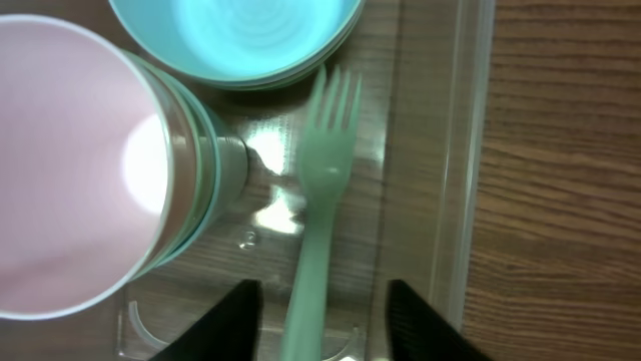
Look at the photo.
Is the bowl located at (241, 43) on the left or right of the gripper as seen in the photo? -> Left
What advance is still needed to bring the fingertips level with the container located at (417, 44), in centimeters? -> Approximately 14.4 centimeters
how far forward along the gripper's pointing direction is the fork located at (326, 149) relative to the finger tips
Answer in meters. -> Approximately 0.119 meters
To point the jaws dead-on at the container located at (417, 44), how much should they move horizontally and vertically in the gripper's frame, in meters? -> Right: 0.060 meters; up: 0.064 meters
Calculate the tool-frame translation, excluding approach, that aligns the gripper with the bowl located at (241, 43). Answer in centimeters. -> Left: 4.3 centimeters; up: 6.5 centimeters
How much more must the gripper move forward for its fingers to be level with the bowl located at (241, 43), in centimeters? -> Approximately 12.3 centimeters
